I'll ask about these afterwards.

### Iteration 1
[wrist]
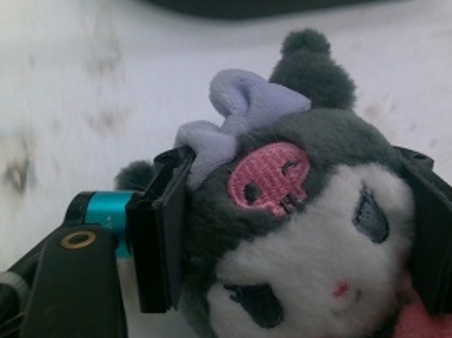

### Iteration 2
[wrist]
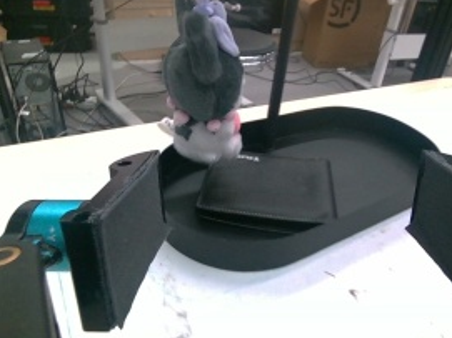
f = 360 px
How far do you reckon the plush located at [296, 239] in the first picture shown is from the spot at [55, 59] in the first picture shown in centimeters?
around 16.6cm
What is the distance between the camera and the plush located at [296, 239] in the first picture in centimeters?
around 8.0cm
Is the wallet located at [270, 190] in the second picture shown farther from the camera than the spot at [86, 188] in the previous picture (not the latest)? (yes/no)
yes
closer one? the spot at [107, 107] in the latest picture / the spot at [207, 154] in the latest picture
the spot at [207, 154] in the latest picture
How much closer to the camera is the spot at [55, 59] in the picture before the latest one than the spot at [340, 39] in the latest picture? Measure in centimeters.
226.4cm
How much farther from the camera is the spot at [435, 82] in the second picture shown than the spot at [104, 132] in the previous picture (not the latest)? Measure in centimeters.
50.7cm
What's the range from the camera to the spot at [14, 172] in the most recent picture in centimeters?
around 33.7cm
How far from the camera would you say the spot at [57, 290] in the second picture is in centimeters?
around 23.4cm
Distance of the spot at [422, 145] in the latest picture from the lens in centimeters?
around 37.1cm
